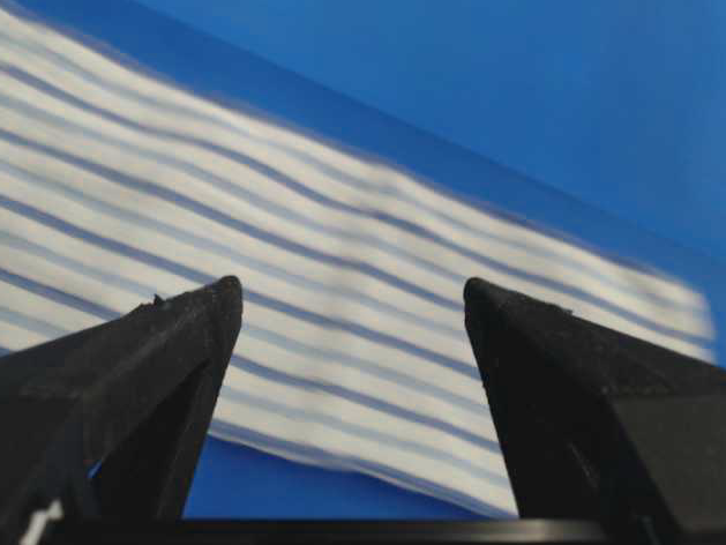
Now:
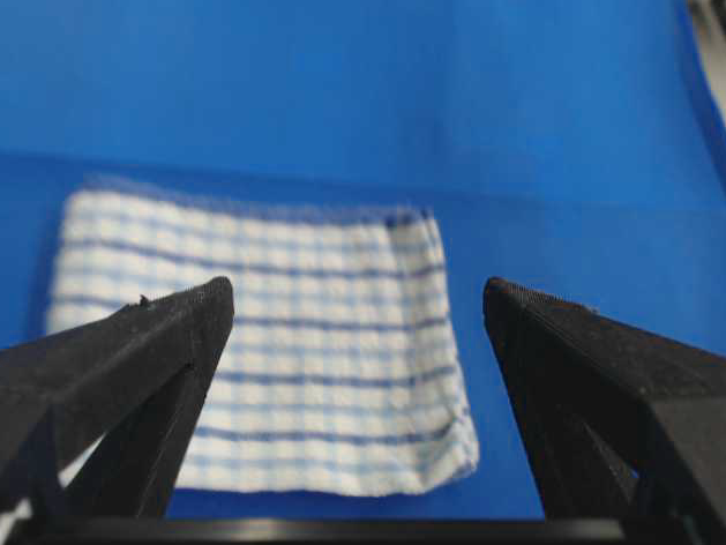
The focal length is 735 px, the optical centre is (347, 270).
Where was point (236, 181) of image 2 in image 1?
[489, 169]
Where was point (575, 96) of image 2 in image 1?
out of view
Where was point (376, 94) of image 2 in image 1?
[643, 121]
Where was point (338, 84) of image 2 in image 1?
[608, 99]
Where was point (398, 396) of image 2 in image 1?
hidden
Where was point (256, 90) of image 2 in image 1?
[526, 78]
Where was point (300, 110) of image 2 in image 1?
[565, 113]
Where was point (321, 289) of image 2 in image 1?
hidden
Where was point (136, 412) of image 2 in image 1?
on the gripper
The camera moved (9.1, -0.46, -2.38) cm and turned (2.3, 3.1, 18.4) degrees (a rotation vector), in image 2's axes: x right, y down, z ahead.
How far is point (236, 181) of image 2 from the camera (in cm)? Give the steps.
Match in image 1: (489, 169)
Lens distortion: small
With the camera's turn undone = (489, 169) rotated by (-2.3, -3.1, -18.4) degrees = (414, 166)
Shift in x = 414 − 236 = 178 px
Pixels from centre = 414 − 347 = 67 px
Depth = (focal length × move right − pixels from centre × move ahead) / shift = (735 × 9.1 − 67 × (-2.38)) / 178 = (6688.5 − (-159.46)) / 178 = 6847.96 / 178 = 38.5 cm
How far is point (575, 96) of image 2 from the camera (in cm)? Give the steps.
Match in image 1: out of view, so can't triangulate
Depth ≈ 46.2 cm
